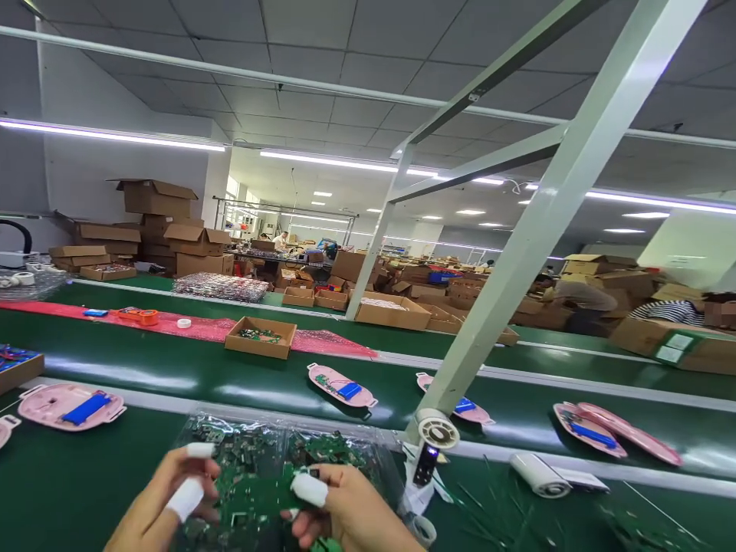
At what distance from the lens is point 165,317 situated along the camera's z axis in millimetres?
736

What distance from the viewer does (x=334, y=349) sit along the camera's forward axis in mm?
898

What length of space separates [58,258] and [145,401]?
4.684 feet

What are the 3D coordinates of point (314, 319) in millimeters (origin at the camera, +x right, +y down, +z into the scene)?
(-268, 303, 1231)

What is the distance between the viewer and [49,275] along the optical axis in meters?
0.787

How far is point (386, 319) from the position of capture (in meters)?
1.283

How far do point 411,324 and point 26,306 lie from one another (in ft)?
5.377

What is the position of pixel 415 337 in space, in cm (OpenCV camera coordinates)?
(22.3, 42.3, 139.5)

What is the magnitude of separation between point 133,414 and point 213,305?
862 mm

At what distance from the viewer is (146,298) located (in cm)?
95.2

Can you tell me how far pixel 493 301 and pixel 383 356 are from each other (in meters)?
0.592

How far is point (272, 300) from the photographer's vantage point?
1314 millimetres

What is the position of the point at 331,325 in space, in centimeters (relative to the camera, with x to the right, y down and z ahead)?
(-18.1, 32.9, 121.5)

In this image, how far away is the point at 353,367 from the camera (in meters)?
1.235

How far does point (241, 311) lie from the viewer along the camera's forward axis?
121.1 cm

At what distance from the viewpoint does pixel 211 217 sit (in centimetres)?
333.4

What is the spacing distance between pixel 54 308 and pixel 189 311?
54.8cm
